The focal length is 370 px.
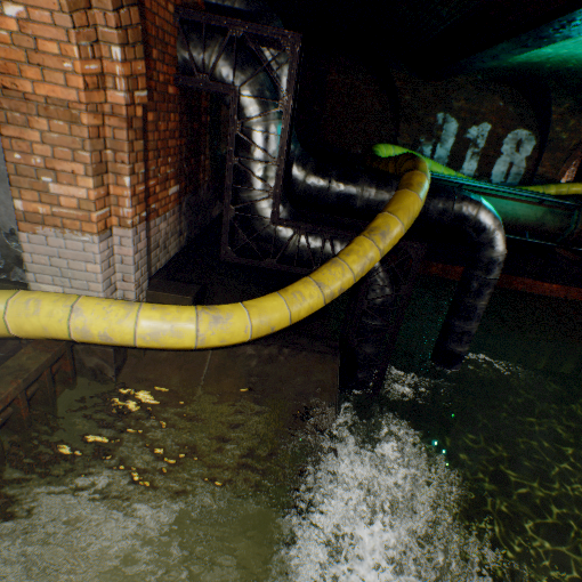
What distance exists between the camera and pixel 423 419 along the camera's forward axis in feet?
24.6

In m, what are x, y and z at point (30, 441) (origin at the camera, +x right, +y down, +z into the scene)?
(-2.13, 1.24, 3.13)

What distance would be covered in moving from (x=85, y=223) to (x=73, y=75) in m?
1.08

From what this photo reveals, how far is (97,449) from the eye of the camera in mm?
3282

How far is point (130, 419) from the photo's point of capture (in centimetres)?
345

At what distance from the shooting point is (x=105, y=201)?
11.0ft

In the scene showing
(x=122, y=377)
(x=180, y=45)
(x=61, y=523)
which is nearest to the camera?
(x=61, y=523)

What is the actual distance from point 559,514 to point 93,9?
42.2ft

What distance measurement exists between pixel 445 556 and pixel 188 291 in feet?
26.7

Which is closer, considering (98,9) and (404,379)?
(98,9)

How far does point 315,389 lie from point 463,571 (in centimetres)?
680

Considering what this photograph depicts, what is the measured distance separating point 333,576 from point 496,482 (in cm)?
585

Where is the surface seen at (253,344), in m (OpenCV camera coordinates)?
(-0.41, 0.62, 4.24)

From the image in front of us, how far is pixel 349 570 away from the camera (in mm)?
6860

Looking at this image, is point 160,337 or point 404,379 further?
point 404,379

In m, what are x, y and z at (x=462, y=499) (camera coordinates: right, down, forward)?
(4.51, 5.47, 9.03)

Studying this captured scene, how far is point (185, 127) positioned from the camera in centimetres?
487

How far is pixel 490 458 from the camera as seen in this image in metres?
10.4

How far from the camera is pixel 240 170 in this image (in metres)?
4.79

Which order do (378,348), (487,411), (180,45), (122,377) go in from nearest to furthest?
(122,377)
(180,45)
(378,348)
(487,411)

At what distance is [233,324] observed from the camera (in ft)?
11.7

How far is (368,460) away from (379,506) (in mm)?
1293

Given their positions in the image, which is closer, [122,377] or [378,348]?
[122,377]
